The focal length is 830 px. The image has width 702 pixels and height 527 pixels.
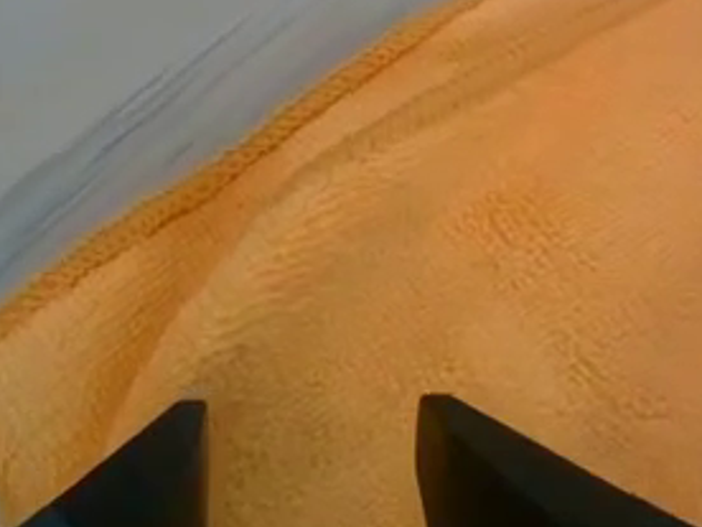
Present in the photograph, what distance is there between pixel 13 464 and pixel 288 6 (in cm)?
9.5

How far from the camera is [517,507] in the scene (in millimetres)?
77

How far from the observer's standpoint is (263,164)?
5.51 inches

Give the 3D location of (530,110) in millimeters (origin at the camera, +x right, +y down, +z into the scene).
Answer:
(31, -27, 153)

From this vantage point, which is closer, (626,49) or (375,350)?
(375,350)

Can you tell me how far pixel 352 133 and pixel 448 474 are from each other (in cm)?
6.9

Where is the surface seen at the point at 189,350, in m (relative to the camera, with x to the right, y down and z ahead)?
(-0.025, 0.013, 0.122)

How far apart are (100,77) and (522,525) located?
105mm

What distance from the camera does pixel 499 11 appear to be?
16.3cm

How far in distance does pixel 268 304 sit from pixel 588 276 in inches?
2.09

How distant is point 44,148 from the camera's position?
5.30 inches

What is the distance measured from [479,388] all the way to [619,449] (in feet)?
0.075

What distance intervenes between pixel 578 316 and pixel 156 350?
2.65 inches

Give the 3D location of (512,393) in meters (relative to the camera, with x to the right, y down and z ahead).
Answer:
(0.024, 0.020, 0.131)

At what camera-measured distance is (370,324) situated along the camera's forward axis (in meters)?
0.130

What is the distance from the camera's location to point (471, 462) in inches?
3.45

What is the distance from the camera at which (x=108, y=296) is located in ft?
0.409

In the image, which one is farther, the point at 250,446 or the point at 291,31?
the point at 291,31

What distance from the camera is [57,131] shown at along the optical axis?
0.447 ft

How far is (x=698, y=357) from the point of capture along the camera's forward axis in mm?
139
